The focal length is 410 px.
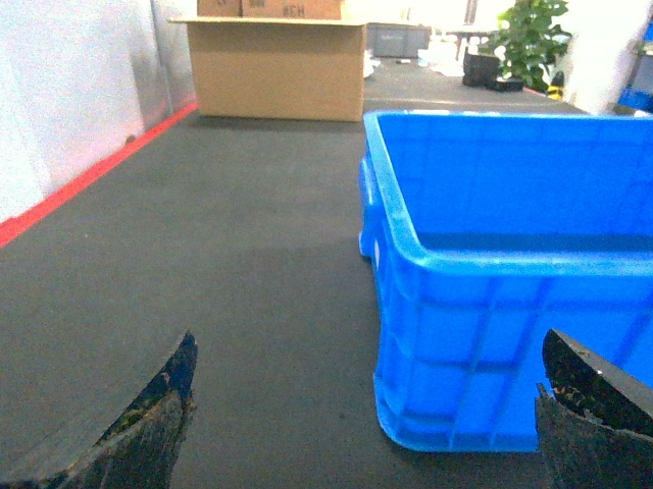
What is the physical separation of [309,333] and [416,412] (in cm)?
14.8

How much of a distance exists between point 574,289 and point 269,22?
3.242ft

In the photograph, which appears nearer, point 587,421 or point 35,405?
point 587,421

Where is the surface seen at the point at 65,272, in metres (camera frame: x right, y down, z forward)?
(-0.323, 0.021, 0.492)

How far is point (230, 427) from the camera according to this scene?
0.315 meters

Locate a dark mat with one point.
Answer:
[236,256]

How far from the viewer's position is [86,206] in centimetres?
64.9

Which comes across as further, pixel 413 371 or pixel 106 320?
pixel 106 320

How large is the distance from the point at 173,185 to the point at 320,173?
267mm

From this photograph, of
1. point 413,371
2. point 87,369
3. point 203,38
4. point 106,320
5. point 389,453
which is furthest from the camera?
point 203,38

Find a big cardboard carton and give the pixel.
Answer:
(277,66)

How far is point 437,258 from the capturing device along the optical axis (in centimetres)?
21.8

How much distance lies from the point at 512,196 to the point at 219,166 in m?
0.547

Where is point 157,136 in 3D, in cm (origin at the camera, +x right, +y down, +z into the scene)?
(-42.4, -28.4, 97.9)

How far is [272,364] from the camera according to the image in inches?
14.59

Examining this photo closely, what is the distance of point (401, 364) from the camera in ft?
0.898

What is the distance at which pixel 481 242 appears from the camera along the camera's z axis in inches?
21.10

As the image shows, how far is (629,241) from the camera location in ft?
1.786

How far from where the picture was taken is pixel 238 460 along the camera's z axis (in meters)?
0.293
